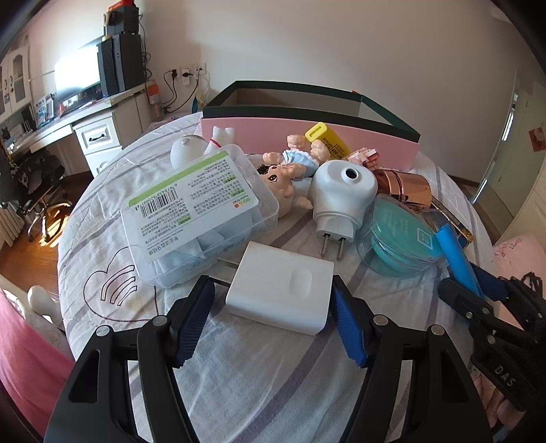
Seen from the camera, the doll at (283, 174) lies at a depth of 15.1 centimetres.
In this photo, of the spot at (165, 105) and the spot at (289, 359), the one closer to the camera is the spot at (289, 359).
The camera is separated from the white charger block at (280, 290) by 9.9 centimetres.
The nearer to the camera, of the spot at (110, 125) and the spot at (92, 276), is the spot at (92, 276).
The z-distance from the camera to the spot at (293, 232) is 15.8 centimetres.
